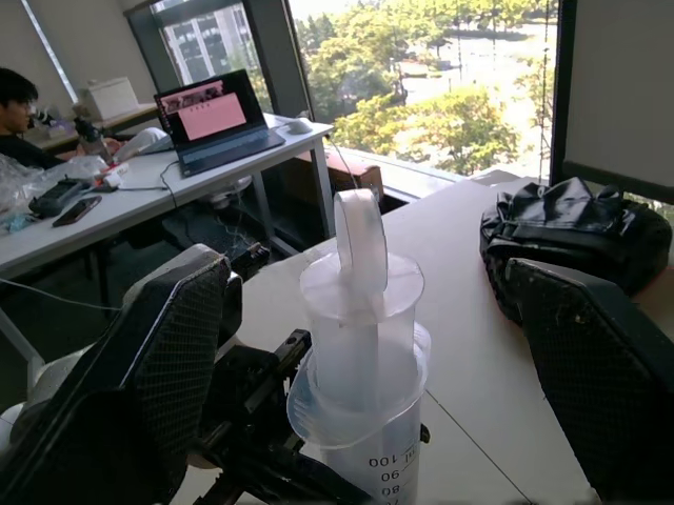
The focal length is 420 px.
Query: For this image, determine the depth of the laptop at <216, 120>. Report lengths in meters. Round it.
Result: 1.05 meters.
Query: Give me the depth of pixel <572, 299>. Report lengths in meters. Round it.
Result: 0.08 meters.
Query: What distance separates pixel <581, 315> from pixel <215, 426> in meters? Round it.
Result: 0.16 meters.
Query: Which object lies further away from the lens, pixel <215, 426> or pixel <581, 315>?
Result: Pixel <215, 426>.
